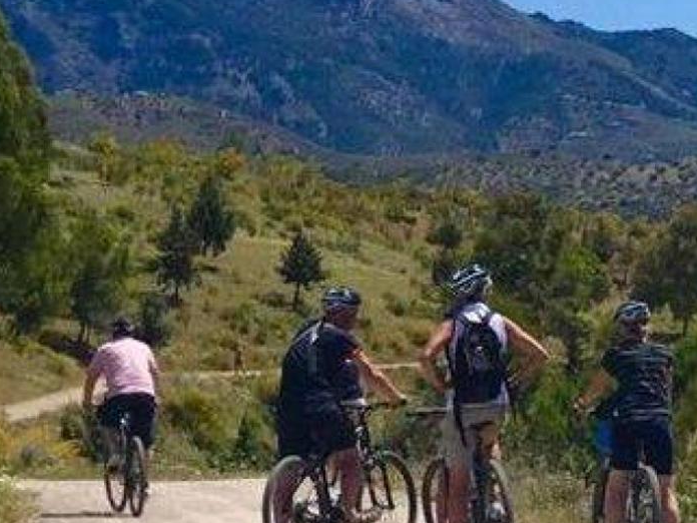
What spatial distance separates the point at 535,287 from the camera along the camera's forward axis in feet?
219

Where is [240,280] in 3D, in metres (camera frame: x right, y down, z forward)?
(-4.40, 0.76, 75.65)

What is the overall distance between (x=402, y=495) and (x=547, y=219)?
53541mm

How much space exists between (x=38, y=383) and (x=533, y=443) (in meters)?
28.2

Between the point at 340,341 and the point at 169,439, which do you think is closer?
the point at 340,341

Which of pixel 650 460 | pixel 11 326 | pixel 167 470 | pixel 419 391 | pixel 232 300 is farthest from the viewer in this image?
pixel 232 300

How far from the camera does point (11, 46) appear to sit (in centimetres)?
5147

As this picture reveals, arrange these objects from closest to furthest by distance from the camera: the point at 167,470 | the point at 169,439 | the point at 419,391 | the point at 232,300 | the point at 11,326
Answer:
the point at 167,470 → the point at 169,439 → the point at 419,391 → the point at 11,326 → the point at 232,300

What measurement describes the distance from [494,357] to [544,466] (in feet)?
28.5

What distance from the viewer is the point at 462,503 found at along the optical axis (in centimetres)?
1278

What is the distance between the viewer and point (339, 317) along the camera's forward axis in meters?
13.3

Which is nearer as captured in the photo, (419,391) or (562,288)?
(419,391)

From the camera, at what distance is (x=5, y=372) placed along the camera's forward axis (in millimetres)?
53521

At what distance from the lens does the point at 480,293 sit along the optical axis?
41.4 ft

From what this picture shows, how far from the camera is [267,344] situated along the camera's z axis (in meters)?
68.5

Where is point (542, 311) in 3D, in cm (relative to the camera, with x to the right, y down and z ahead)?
(689, 177, 6415)

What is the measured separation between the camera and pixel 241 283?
75335 millimetres

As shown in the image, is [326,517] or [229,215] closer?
[326,517]

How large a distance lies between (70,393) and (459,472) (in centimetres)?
4164

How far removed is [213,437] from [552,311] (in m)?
21.8

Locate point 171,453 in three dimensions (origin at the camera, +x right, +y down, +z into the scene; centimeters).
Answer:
(-336, 367, 3532)

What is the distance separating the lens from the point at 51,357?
5923 centimetres

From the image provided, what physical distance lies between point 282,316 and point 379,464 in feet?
193
